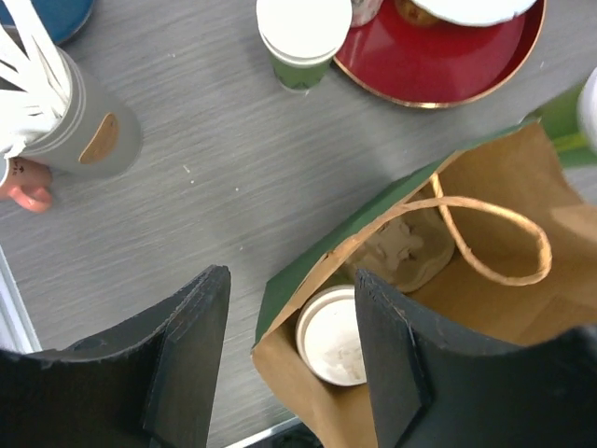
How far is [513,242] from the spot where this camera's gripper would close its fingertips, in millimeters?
240

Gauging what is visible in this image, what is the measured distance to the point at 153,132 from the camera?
1.493 feet

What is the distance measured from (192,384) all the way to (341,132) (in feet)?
1.352

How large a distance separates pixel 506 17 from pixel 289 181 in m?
0.323

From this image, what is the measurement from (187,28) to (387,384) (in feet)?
1.630

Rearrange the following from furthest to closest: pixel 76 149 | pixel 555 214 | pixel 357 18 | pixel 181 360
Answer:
1. pixel 357 18
2. pixel 76 149
3. pixel 555 214
4. pixel 181 360

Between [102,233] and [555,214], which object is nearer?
[555,214]

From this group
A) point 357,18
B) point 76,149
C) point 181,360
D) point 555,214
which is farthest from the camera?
point 357,18

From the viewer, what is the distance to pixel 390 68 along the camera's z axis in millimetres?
466

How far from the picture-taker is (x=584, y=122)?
0.286 meters

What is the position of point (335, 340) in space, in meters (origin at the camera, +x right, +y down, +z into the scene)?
(0.031, 0.099, 0.316)

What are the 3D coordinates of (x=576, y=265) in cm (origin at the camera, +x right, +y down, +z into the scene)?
(18.5, 2.6, 24.1)

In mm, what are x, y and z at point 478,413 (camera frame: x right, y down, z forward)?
(27, 29, 55)

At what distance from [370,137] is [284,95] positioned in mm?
122

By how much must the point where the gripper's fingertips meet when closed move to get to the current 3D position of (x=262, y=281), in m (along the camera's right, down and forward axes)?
(-0.042, 0.050, 0.305)

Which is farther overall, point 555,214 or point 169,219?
point 169,219

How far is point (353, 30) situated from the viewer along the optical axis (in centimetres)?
46.6

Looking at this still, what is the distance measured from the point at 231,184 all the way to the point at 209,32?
197 millimetres

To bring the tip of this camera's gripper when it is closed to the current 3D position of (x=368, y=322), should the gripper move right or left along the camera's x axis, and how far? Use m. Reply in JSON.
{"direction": "right", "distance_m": 0.026}

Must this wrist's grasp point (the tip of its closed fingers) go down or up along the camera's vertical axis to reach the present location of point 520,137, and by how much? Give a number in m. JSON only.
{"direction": "up", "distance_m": 0.068}

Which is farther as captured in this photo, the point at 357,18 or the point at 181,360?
the point at 357,18

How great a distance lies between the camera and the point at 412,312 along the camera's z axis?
0.095m

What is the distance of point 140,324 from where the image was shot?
0.084 metres

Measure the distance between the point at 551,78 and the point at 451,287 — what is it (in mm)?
330

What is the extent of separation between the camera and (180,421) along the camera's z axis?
0.279 ft

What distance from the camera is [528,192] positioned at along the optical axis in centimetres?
24.3

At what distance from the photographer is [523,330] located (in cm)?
24.3
